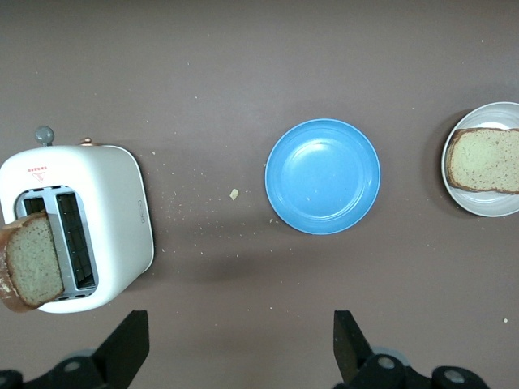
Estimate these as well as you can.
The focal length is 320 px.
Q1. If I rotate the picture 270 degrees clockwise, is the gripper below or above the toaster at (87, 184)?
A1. above

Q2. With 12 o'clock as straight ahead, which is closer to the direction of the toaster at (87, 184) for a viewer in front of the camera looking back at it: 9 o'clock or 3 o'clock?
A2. 3 o'clock

